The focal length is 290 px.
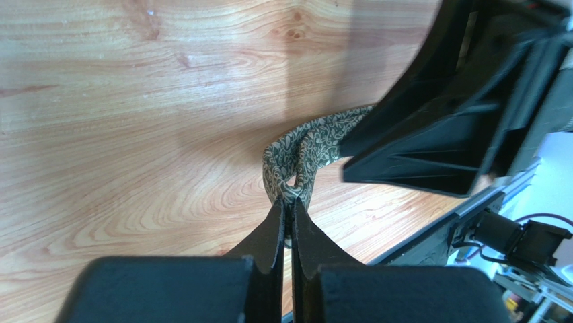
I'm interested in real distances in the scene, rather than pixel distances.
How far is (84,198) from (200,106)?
7.8cm

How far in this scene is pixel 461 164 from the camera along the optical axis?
169 millimetres

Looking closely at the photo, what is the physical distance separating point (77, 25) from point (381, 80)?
217mm

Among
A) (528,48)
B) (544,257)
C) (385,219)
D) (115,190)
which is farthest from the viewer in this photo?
(544,257)

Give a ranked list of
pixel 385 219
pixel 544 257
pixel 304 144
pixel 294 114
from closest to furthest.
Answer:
pixel 304 144, pixel 294 114, pixel 385 219, pixel 544 257

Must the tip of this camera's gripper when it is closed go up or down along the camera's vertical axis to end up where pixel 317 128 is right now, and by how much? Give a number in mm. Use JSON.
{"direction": "up", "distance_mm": 44}

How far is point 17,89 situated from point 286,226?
0.418ft

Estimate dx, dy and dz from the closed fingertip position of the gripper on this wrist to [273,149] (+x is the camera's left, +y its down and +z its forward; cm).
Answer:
(1.0, -2.8, 2.7)

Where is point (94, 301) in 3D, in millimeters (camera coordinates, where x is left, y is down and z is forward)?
(21, 15, 31)

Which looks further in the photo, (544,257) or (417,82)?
(544,257)

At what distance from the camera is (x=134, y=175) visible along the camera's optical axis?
162 millimetres

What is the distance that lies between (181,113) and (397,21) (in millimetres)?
190

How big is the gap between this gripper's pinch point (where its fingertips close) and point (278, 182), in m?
0.01

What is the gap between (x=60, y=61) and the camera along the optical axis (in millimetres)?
126

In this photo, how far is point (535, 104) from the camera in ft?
0.48

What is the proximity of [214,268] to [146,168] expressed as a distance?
0.15 metres

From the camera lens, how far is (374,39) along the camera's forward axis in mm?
232

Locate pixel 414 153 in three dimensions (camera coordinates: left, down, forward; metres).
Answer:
(-0.075, -0.007, 0.176)

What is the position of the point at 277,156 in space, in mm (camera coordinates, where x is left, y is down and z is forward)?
(8, -5, 175)

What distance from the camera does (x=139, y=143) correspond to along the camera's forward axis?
15.8cm

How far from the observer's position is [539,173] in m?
0.73

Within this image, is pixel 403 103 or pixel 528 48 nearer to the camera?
pixel 528 48

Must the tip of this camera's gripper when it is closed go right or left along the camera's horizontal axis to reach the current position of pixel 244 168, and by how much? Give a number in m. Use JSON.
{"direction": "left", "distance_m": 0.032}

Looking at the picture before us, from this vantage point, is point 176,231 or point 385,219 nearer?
point 176,231

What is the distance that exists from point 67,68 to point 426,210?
16.93 inches

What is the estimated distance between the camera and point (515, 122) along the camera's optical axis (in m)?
0.15

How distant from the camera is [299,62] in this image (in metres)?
0.20
